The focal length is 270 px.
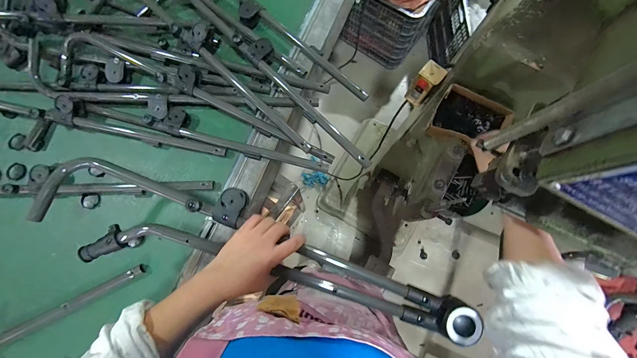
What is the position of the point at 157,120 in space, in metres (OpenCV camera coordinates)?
(-0.347, -0.126, 0.584)

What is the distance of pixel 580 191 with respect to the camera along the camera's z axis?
0.538 ft

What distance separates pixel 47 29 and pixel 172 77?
1.140 feet

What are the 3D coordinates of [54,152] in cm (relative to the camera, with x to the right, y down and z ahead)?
(-58.8, -5.9, 60.2)

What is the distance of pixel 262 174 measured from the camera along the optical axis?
56.6 cm

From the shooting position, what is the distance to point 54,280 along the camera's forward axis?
0.53 metres

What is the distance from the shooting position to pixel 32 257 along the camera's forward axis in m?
0.54

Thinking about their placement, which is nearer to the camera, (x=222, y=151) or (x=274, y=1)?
(x=222, y=151)

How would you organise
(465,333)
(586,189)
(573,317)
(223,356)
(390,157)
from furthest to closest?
(390,157)
(465,333)
(573,317)
(223,356)
(586,189)

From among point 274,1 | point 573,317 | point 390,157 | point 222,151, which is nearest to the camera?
point 573,317

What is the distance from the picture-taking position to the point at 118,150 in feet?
1.98

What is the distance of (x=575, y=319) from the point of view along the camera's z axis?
0.912 ft

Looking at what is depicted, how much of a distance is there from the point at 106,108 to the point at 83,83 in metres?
0.07

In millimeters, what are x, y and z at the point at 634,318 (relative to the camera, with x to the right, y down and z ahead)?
(558, 247, 478)

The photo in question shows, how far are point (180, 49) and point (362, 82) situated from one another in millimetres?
1089

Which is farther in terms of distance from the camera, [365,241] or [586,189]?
[365,241]

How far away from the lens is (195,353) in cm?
23.3

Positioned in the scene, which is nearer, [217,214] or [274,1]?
[217,214]

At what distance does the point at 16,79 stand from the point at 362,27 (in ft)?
4.58

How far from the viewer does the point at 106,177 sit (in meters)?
0.57

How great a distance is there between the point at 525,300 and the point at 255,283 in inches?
13.14

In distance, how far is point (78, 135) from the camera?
610 mm

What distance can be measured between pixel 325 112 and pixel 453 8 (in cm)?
81.4
